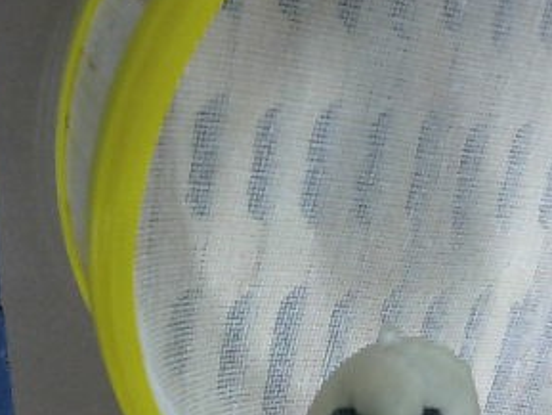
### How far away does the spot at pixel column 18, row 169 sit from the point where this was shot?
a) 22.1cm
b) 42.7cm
a

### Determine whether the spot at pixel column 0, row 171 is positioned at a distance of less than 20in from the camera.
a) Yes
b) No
a

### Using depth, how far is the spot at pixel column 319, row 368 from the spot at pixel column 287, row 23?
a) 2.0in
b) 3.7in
b

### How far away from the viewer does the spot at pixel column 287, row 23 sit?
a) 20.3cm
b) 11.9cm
a

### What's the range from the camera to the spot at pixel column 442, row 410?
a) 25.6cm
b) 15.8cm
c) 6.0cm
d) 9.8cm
b

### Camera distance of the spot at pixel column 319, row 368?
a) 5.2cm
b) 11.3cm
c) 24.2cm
c

